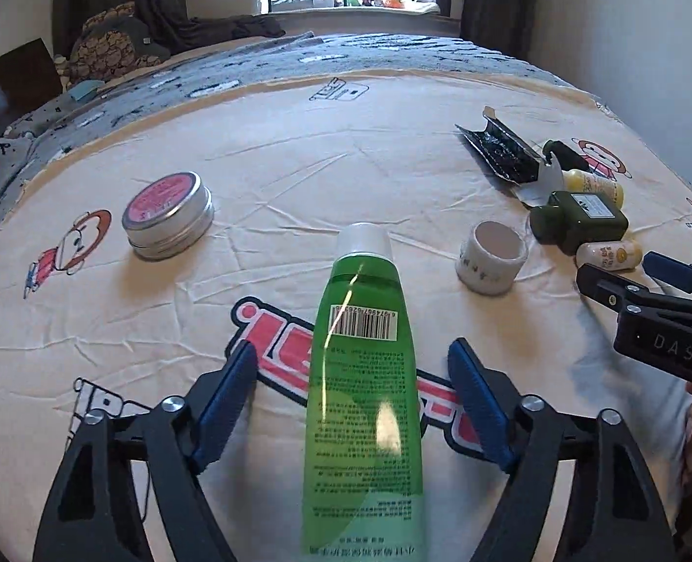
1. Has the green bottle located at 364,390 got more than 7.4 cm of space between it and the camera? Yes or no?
yes
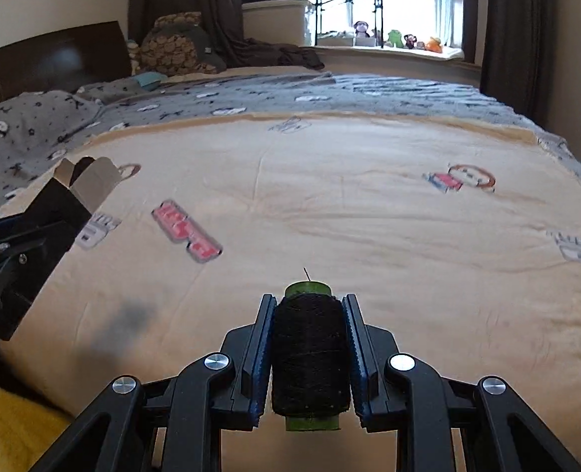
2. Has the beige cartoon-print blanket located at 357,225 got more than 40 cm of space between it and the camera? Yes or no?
no
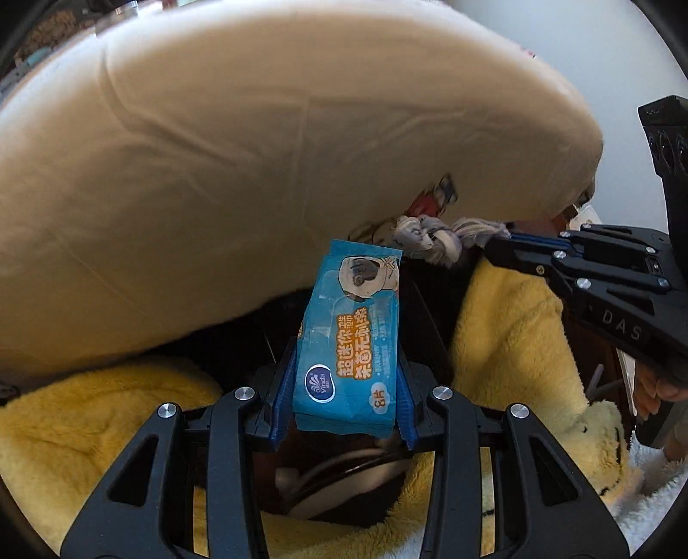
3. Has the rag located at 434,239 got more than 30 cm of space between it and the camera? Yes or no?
no
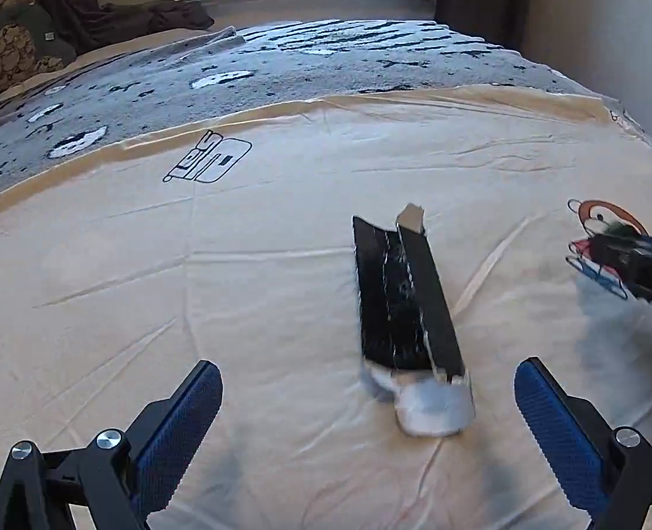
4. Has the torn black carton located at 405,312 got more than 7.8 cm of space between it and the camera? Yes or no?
yes
